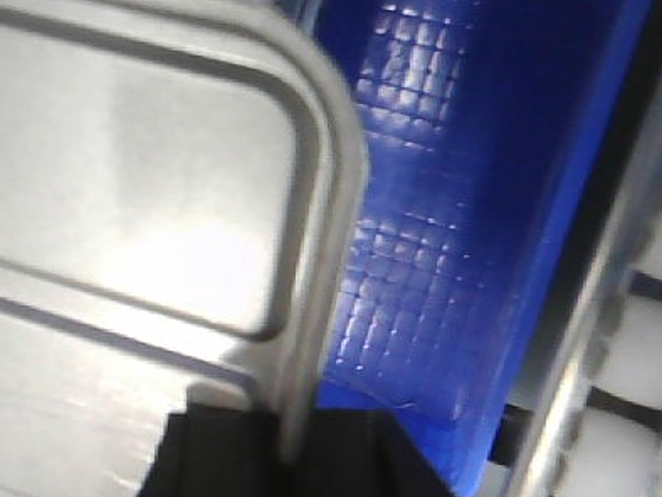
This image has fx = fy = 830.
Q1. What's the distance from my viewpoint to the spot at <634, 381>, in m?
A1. 0.280 metres

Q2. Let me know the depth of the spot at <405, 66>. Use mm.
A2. 746 millimetres

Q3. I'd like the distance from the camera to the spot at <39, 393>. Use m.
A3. 0.134 metres

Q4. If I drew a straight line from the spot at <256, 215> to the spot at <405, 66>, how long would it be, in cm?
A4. 64.8 centimetres

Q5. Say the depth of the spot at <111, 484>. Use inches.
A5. 5.4 inches

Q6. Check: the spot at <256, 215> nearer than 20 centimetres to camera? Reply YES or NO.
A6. YES

